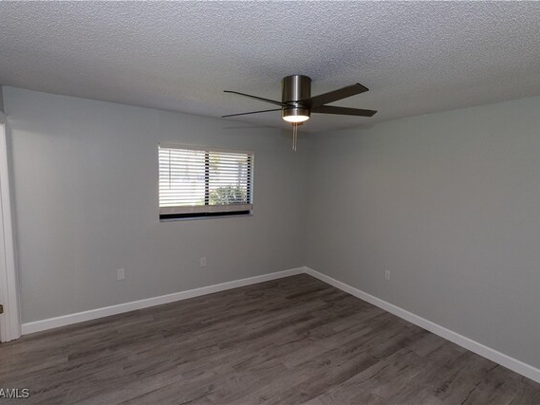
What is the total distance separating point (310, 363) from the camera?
251 cm

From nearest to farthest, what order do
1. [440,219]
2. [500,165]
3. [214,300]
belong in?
[500,165] < [440,219] < [214,300]

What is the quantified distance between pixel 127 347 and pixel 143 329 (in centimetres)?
30

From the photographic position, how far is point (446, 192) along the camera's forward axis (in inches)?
117

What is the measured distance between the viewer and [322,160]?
4441 millimetres

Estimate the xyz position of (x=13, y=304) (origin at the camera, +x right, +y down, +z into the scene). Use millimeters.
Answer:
(-2452, 981, 2659)

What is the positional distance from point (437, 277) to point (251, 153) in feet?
9.11

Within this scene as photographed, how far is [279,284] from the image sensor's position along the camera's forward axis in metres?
4.32

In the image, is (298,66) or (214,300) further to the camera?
(214,300)

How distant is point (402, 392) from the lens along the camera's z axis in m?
2.21

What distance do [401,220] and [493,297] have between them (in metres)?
1.12

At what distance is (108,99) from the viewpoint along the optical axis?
9.44 ft

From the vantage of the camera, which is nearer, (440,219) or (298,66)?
(298,66)

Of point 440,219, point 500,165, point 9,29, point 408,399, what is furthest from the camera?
point 440,219

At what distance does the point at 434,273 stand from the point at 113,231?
11.8 feet

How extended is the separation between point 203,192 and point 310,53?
2478 mm

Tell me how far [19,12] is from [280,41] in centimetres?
127

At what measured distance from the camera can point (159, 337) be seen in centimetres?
283

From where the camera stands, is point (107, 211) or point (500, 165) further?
point (107, 211)

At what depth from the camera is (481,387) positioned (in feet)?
7.52

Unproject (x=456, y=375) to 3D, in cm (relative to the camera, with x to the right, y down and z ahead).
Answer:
(160, 149, 242)

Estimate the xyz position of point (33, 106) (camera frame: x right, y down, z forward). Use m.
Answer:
(-2.26, -0.92, 2.66)

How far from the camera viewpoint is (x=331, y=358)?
2.60 metres
